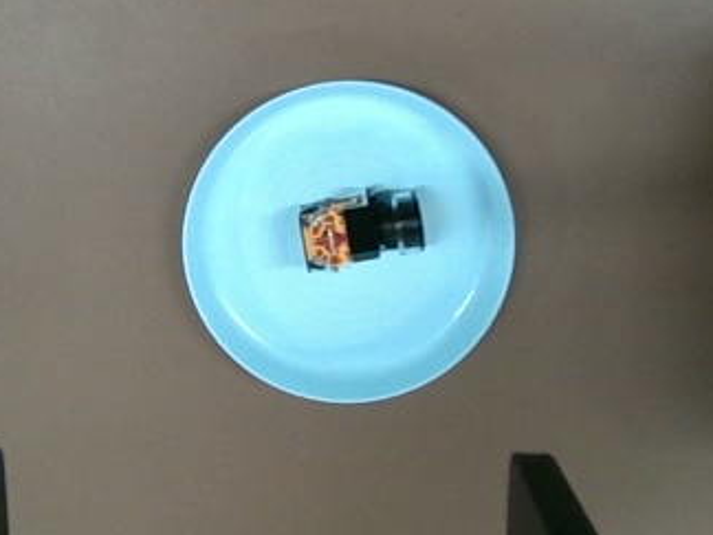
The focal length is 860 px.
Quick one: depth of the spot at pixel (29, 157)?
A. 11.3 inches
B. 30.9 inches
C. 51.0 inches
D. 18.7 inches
D
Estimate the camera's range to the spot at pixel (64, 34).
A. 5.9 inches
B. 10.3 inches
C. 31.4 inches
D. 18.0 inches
D
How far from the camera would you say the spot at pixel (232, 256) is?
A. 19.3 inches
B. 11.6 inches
A
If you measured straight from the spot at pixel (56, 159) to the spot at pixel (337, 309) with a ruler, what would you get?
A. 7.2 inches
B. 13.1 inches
A
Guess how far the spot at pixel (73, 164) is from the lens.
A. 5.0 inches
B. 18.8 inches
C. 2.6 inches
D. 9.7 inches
B
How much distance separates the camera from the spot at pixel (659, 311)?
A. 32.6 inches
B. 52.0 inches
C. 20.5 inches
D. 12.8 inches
C
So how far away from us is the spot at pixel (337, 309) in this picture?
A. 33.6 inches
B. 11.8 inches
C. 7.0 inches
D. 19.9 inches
D
